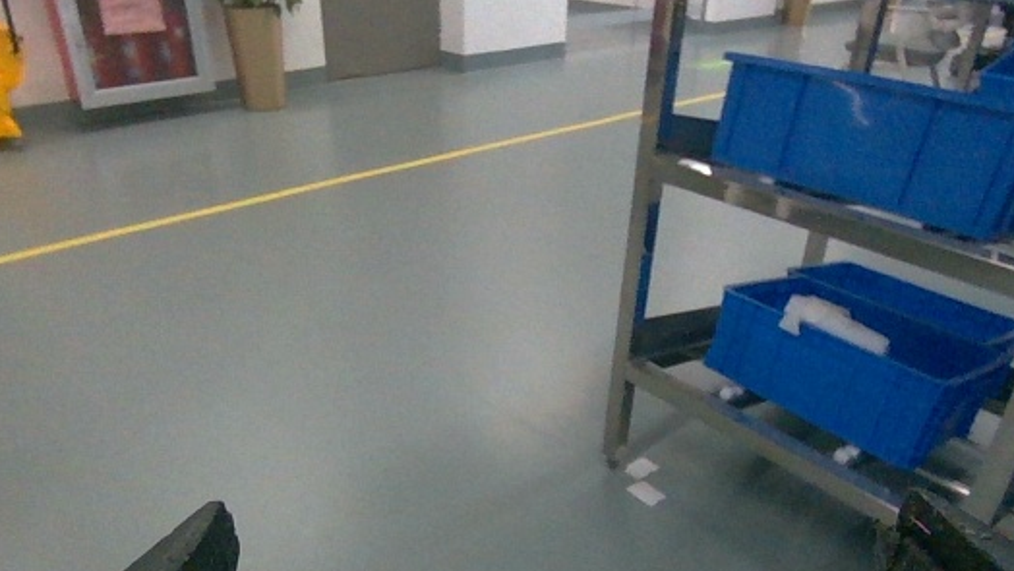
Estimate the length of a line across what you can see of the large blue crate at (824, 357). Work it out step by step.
Actual size ≈ 46.2 cm
Edges: (720, 317), (974, 415)
Apparent size = √((974 − 720)² + (415 − 317)²) = 272 px
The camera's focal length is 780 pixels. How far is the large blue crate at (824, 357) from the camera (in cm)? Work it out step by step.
Depth = focal length × actual size / apparent size = 780 × 46.2 / 272 = 132.5 cm
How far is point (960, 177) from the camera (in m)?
1.030
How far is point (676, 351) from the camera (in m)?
1.606
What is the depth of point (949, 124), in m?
1.027
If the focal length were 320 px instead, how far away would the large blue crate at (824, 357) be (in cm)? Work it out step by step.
Depth = focal length × actual size / apparent size = 320 × 46.2 / 272 = 54.4 cm
